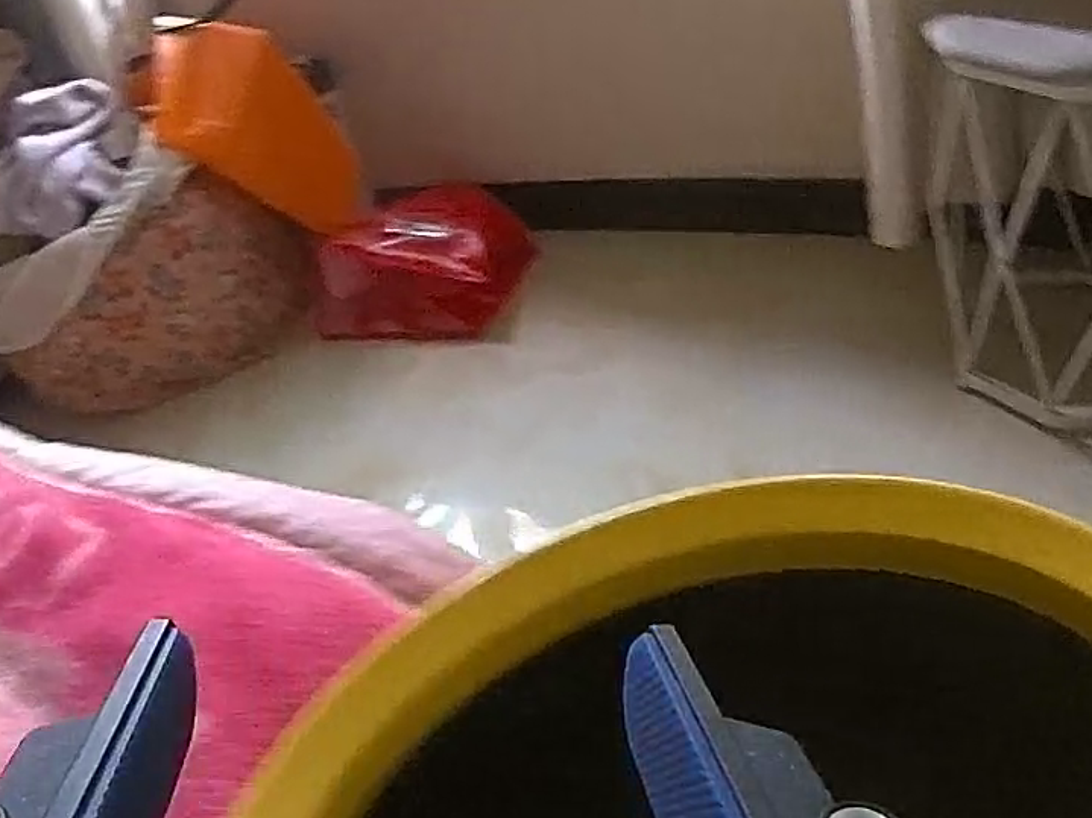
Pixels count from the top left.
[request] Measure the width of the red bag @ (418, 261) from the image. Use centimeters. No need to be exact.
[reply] 36 cm
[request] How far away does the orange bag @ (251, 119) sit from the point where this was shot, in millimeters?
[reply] 1451 mm
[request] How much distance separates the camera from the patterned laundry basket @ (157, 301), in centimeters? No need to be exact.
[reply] 146 cm
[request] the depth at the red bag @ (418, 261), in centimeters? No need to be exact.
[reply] 146 cm
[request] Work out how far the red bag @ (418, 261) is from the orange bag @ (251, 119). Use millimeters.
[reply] 362 mm
